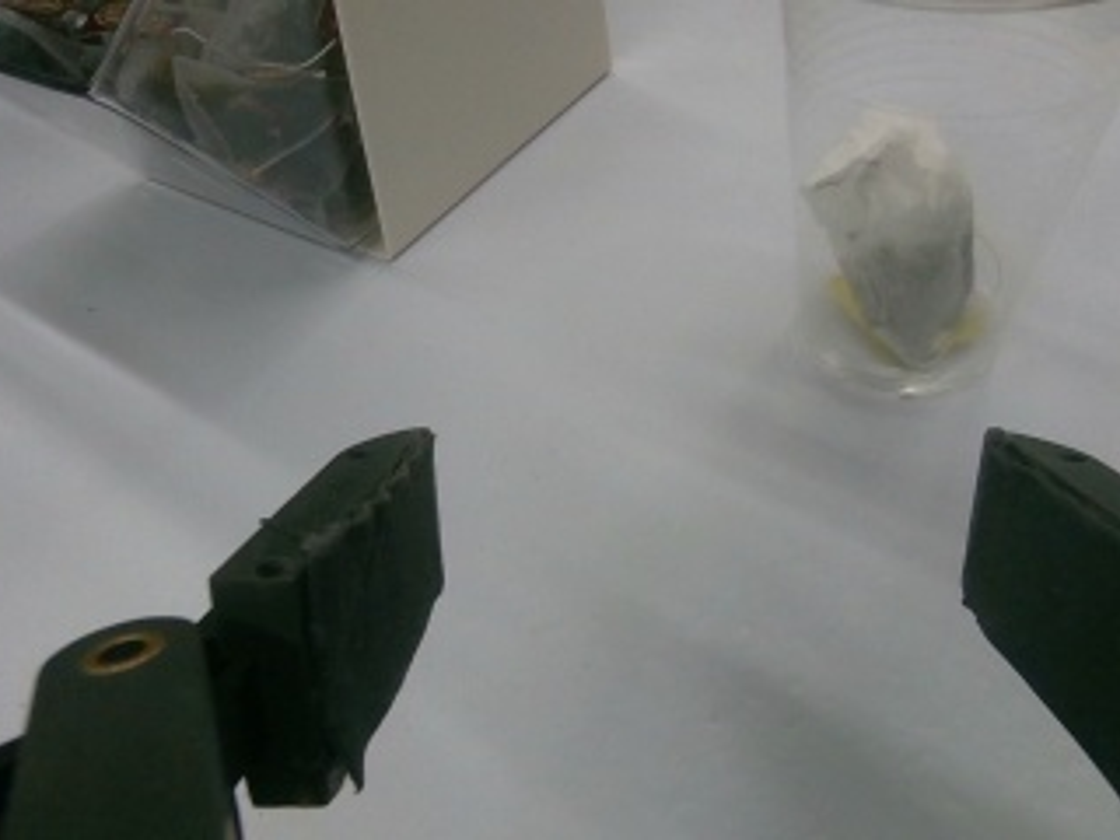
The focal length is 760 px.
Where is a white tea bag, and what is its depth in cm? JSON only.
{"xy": [897, 236], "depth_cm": 14.9}
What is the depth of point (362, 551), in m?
0.08
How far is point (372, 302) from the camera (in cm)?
22.0
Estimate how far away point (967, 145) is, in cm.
13.0
